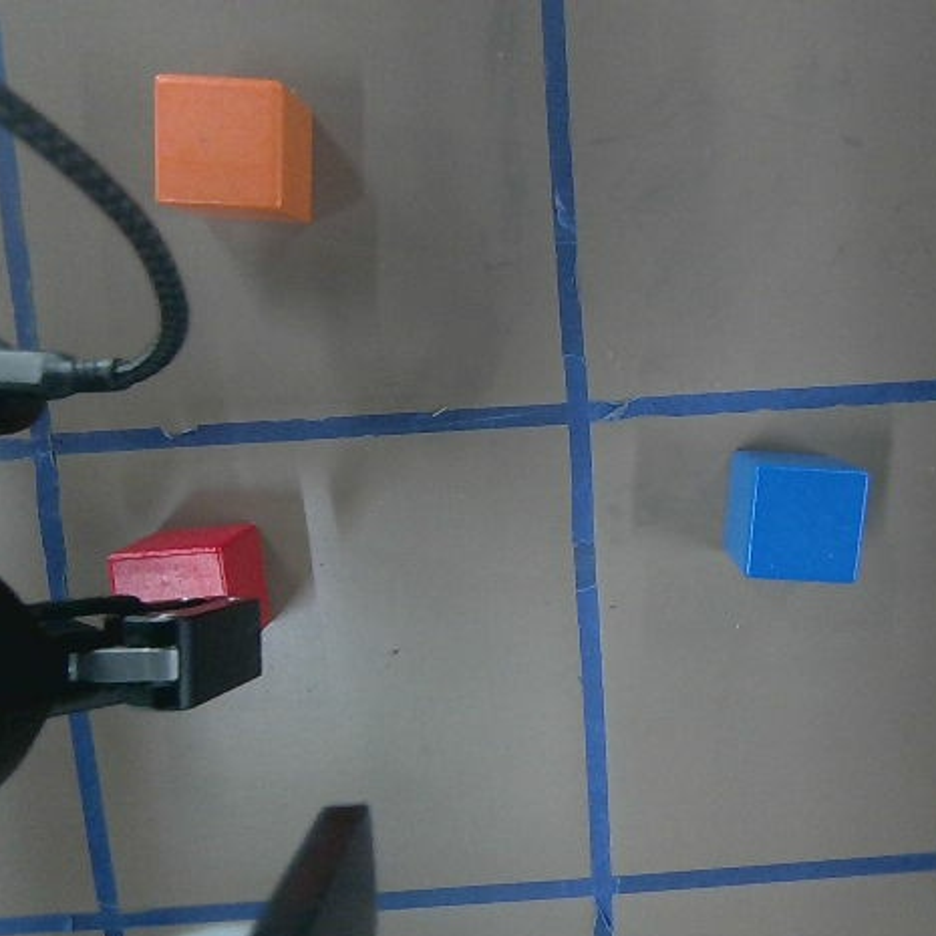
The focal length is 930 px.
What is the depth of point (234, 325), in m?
0.42
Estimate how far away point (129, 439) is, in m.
0.42
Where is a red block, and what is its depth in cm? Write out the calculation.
Pixel: (212, 562)
Edges: (114, 587), (262, 573)
Apparent size = √((262 - 114)² + (587 - 573)²) = 149 px
Real size ≈ 6.2 cm
Distance = focal length · real size / apparent size = 930 · 6.2 / 149 = 38.7 cm
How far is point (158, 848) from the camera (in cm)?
45.6
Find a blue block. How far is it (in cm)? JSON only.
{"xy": [794, 522], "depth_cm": 39.0}
